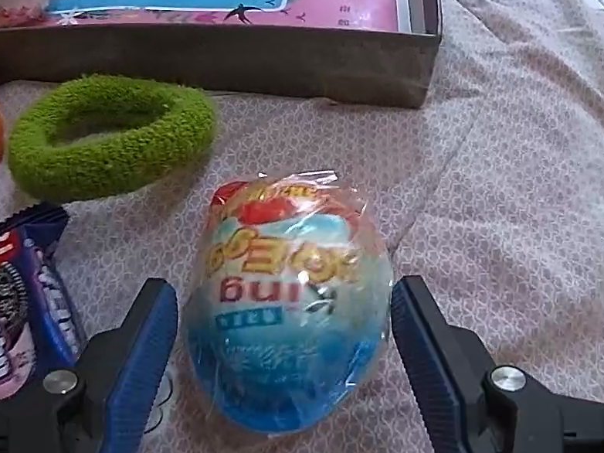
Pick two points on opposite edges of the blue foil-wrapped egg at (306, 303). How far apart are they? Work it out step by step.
Physical size ≈ 4.9 cm
Edges: (190, 296), (389, 308)
Size in the image = √((389 − 190)² + (308 − 296)²) = 199 px
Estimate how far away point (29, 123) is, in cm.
14.9
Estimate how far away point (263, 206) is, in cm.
11.5
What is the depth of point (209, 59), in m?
0.191
